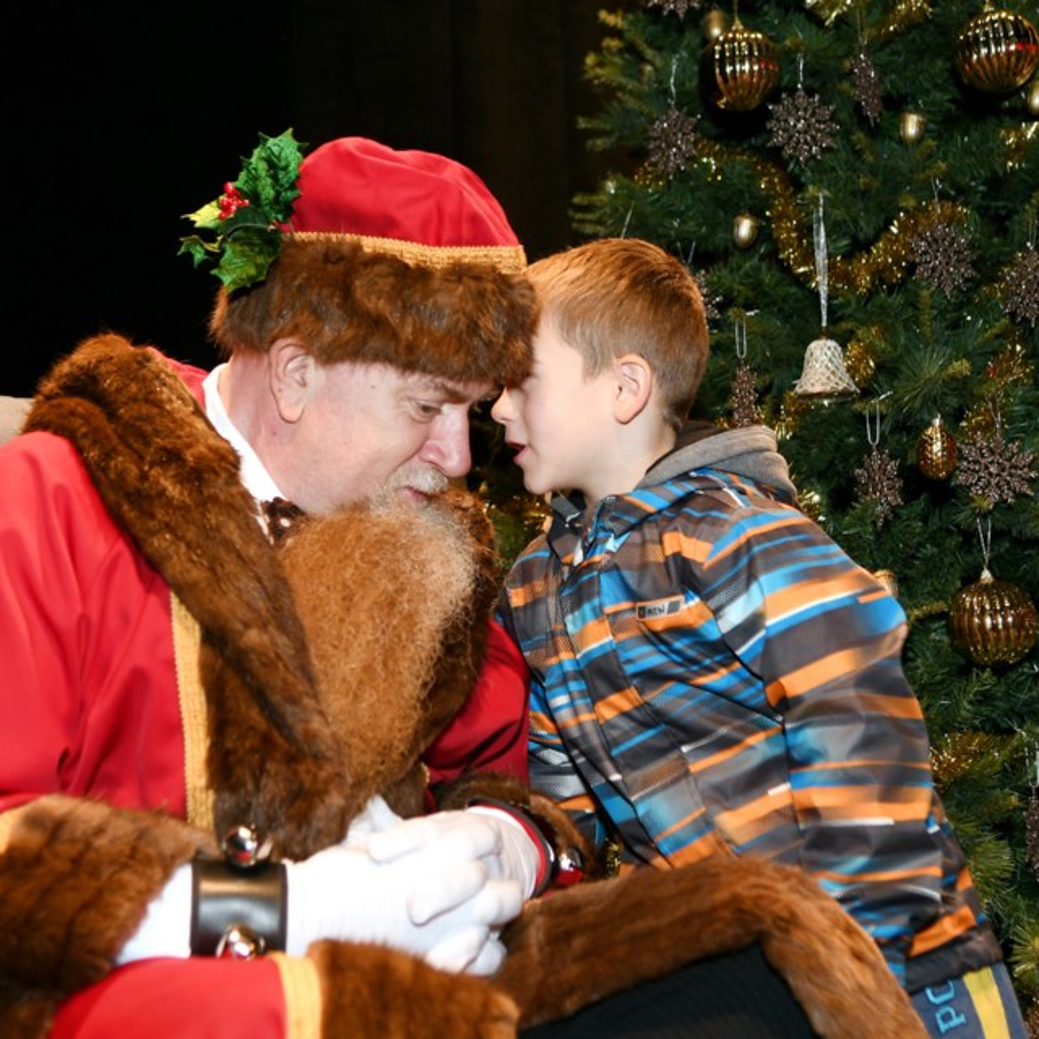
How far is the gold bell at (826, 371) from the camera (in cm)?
268.6
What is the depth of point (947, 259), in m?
2.756
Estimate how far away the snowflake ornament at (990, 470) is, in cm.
273.0
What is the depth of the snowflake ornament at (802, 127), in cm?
282.2
